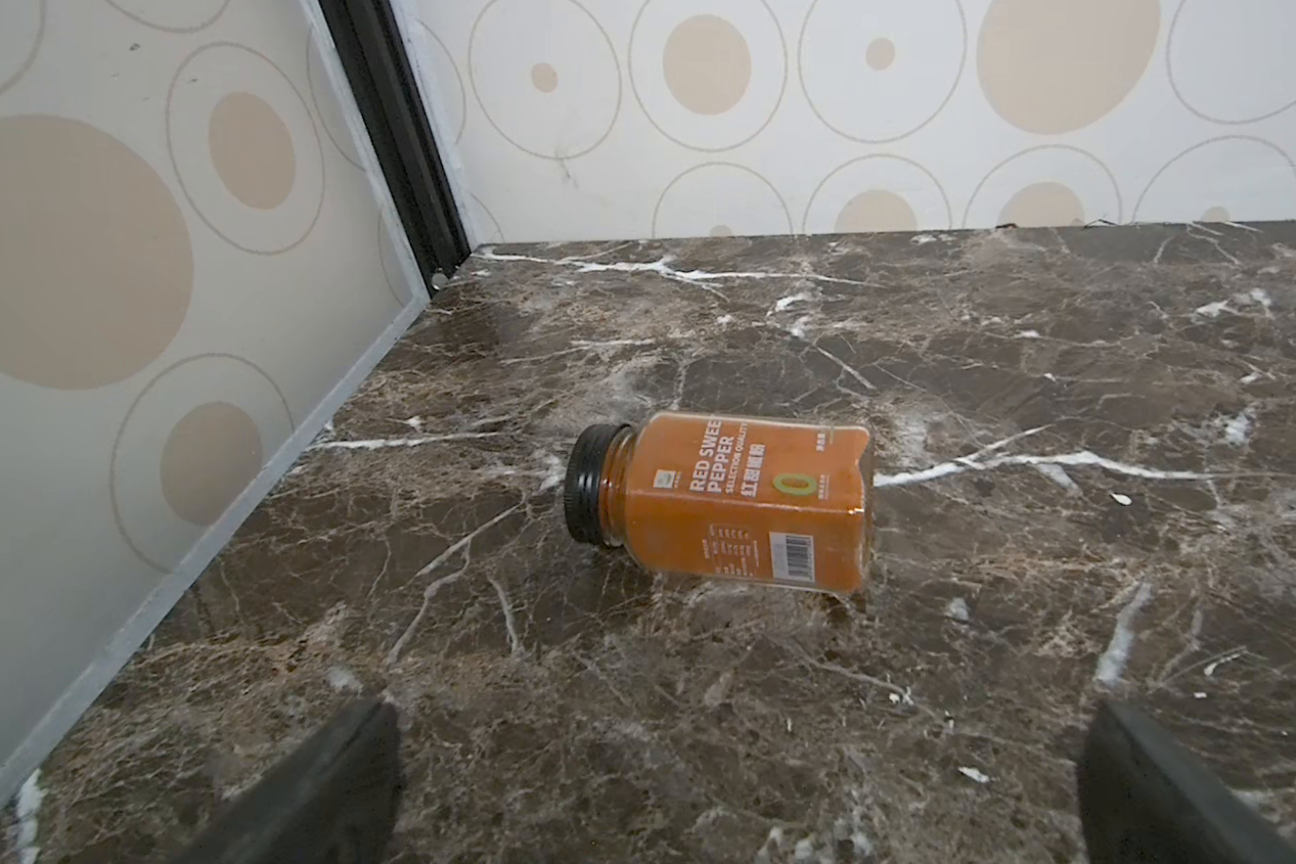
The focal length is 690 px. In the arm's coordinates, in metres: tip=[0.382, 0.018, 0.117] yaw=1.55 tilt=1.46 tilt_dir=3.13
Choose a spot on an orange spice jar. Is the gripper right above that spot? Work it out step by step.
Orange spice jar: pixel (722, 505)
Spot straight below the gripper: below the image
Offset right in the image ≈ -0.009 m
Offset up in the image ≈ 0.113 m
Image right, in the arm's axes = (cos(yaw), sin(yaw)) = (cos(1.55), sin(1.55)) = (0.021, 1.000)
Image up, in the arm's axes = (-sin(yaw), cos(yaw)) = (-1.000, 0.021)
Move = offset right × image right + offset up × image up = -0.009 × (0.021, 1.000) + 0.113 × (-1.000, 0.021) = (-0.113, -0.007) m
Target = tip + move = (0.382, 0.018) + (-0.113, -0.007) = (0.269, 0.011) m
Distance to move = √((-0.113)² + (-0.007)²) = 0.113 m
Lined up (within 0.02 m)? 0.113 ≥ 0.02, so no
